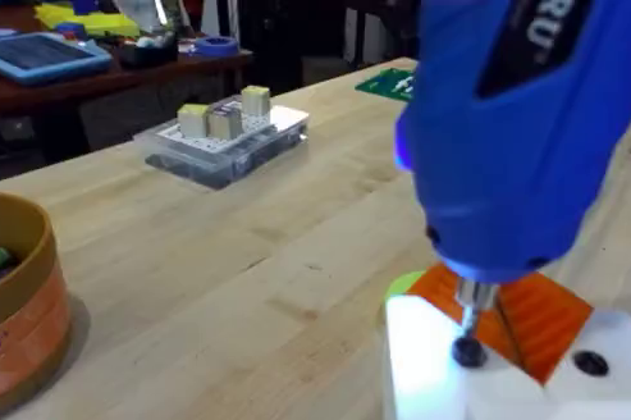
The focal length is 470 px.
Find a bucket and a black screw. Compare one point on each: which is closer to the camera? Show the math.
Bucket: pixel (18, 325), depth ≈ 27.3 cm
Black screw: pixel (469, 352), depth ≈ 9.3 cm
Comparison: 9.3 < 27.3
Answer: black screw
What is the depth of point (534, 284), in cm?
12.2
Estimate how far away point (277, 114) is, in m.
0.613
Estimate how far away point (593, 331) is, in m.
0.100
